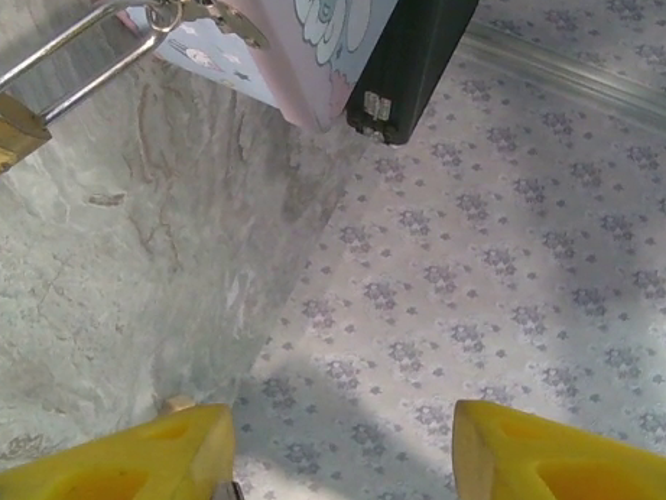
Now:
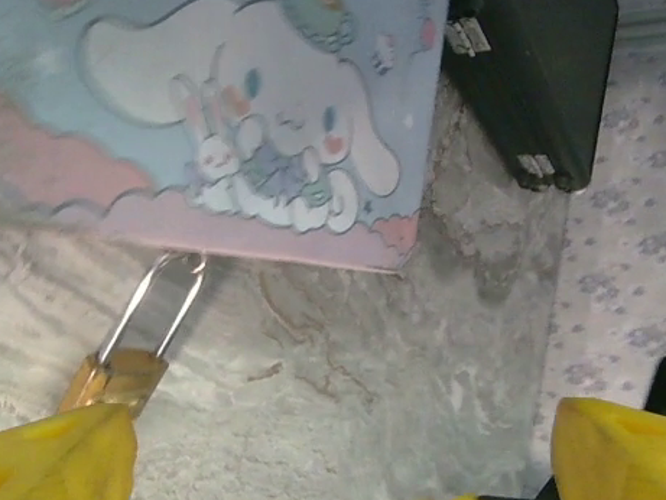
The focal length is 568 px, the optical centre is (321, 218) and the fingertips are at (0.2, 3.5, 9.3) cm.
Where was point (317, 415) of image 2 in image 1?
[130, 266]
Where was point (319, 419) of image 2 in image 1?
[130, 272]
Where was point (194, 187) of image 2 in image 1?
out of view
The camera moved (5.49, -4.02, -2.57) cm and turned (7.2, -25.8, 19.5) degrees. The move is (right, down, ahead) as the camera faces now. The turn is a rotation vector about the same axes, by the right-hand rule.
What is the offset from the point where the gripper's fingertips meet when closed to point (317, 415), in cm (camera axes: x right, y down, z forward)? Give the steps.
Same point in image 1: (130, 266)
Lens distortion: small
With the camera's turn undone = (130, 266) rotated by (-7.2, 25.8, -19.5) degrees = (426, 353)
Disparity in x = 426 - 317 = 109 px
Pixels from centre = 426 - 321 = 105 px
Depth = (focal length * move right - pixels from centre * move ahead) / disparity = (568 * 5.49 - 105 * (-2.57)) / 109 = (3118.32 - (-269.85)) / 109 = 3388.17 / 109 = 31.1 cm
Right of the camera = (x - centre x) * depth / focal length = (317 - 321) * 31.1 / 568 = -0.2 cm
Down from the camera = (y - centre y) * depth / focal length = (415 - 218) * 31.1 / 568 = 10.8 cm
Offset = (right, down, depth) - fingertips = (-0.2, 10.8, 31.1) - (0.2, 3.5, 9.3) = (-0.4, 7.3, 21.8) cm
Between the fingers? no
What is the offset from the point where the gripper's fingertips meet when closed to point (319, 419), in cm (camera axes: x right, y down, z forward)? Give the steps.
Same point in image 1: (130, 272)
Lens distortion: small
With the camera's turn undone = (130, 272) rotated by (-7.2, 25.8, -19.5) degrees = (428, 359)
Disparity in x = 428 - 319 = 109 px
Pixels from centre = 428 - 321 = 107 px
Depth = (focal length * move right - pixels from centre * move ahead) / disparity = (568 * 5.49 - 107 * (-2.57)) / 109 = (3118.32 - (-274.99)) / 109 = 3393.31 / 109 = 31.1 cm
Right of the camera = (x - centre x) * depth / focal length = (319 - 321) * 31.1 / 568 = -0.1 cm
Down from the camera = (y - centre y) * depth / focal length = (419 - 218) * 31.1 / 568 = 11.0 cm
Offset = (right, down, depth) - fingertips = (-0.1, 11.0, 31.1) - (0.2, 3.5, 9.3) = (-0.3, 7.5, 21.8) cm
Between the fingers? no
